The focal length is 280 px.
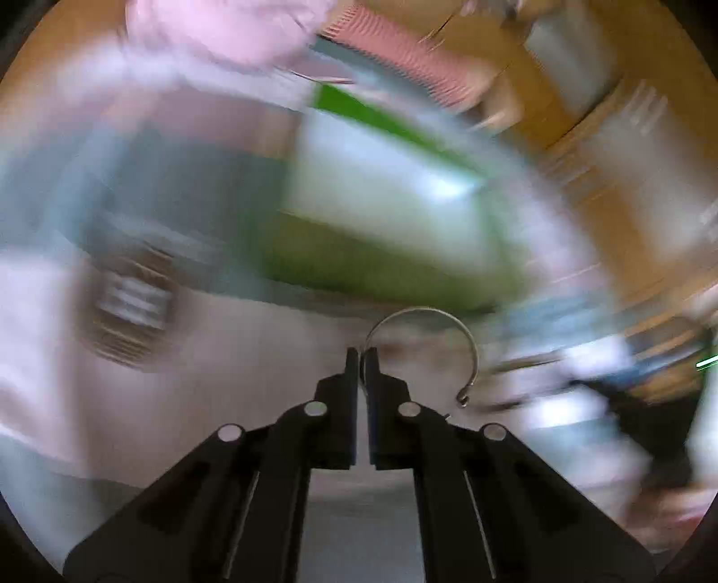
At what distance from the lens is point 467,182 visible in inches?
14.26

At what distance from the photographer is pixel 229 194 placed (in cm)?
21.3

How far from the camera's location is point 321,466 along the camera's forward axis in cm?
6.8

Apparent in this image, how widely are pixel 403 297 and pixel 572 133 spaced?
71.42 inches

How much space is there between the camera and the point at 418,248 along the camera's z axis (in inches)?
11.66

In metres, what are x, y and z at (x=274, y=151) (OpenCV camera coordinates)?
(-0.092, -0.145, 0.264)

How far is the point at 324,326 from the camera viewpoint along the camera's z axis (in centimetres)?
20.3

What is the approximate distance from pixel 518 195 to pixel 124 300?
0.811 meters

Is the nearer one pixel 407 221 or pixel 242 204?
pixel 242 204

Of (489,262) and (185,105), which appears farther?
(489,262)

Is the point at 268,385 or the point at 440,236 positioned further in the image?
the point at 440,236

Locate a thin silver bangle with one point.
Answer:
(426, 314)

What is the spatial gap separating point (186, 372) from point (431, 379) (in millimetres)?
194

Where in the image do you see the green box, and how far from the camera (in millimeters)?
(386,215), 295 millimeters

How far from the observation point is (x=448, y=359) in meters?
0.248

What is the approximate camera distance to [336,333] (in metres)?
0.205

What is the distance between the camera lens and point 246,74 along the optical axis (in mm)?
305

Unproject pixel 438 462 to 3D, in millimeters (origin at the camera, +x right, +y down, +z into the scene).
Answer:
(20, 44, 57)

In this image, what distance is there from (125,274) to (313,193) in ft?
0.607
